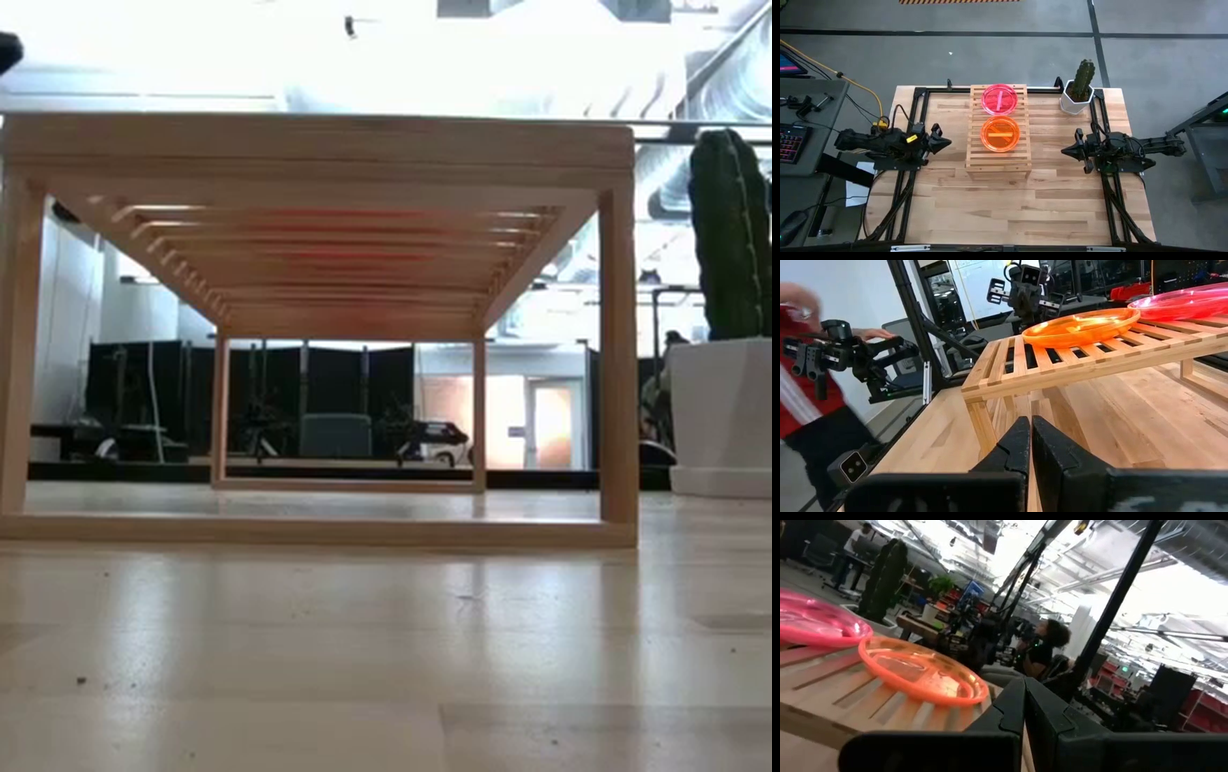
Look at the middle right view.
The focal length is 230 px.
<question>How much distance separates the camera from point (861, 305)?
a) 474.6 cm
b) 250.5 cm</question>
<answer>b) 250.5 cm</answer>
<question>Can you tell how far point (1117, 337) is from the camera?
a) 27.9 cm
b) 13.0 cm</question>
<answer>a) 27.9 cm</answer>
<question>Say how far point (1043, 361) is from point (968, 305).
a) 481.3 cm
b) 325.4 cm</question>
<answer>b) 325.4 cm</answer>
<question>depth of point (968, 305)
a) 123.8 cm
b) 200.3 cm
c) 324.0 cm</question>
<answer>c) 324.0 cm</answer>
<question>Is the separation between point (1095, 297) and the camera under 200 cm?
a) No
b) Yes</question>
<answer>b) Yes</answer>
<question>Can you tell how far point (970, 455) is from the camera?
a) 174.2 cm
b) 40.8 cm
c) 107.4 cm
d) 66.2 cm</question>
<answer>b) 40.8 cm</answer>
